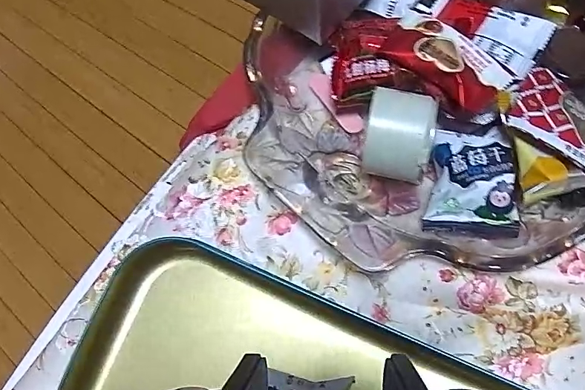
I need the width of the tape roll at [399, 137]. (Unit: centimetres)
Roughly 3.3 cm.
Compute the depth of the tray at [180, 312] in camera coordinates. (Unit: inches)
About 11.5 in.
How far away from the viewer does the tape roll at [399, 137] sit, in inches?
10.2 in from the camera.
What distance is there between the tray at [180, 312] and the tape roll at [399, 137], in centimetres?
Straight line: 14.7 cm.
